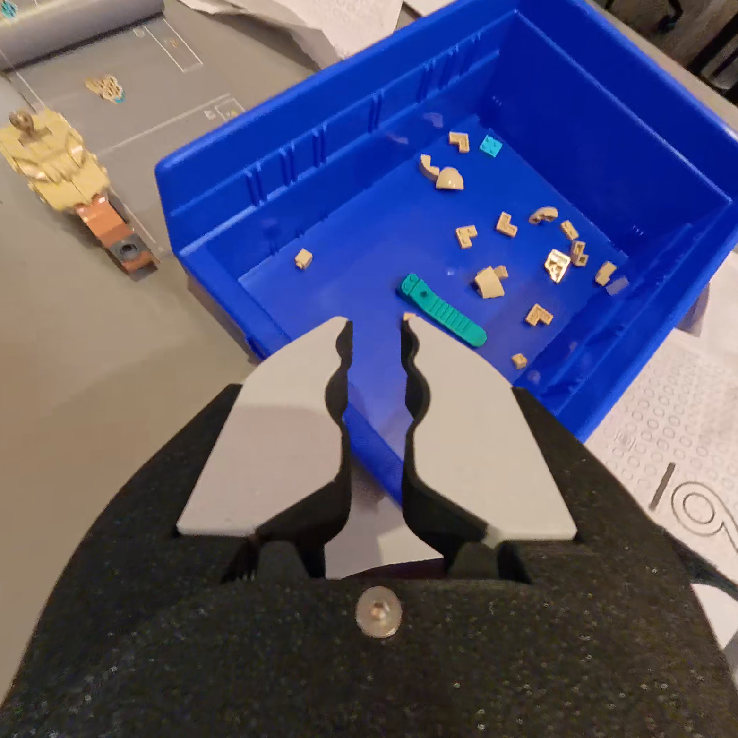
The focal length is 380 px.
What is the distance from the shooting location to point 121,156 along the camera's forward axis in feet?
0.88

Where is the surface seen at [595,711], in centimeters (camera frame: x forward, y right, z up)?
(4.3, 2.5, -3.7)

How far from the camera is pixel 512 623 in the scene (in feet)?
0.17

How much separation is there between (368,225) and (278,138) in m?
0.10

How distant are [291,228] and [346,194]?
5.2 cm

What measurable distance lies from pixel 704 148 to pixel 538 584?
31.2cm

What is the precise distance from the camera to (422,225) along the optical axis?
0.29 meters

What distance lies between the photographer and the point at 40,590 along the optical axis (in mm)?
211

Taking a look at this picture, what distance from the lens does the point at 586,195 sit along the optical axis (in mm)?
303

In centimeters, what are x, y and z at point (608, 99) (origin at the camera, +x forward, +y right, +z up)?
(25.0, 16.6, 18.7)

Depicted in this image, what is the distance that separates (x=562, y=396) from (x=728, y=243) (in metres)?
0.13

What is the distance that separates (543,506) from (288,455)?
0.05 m

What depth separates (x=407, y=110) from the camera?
0.25 meters

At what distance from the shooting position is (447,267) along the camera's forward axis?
0.935ft

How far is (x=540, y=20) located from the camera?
0.25 meters

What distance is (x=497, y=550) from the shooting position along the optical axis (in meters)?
0.06

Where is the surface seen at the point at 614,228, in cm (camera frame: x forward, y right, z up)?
(30.3, 20.3, 11.7)

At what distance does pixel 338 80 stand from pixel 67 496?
0.893 ft
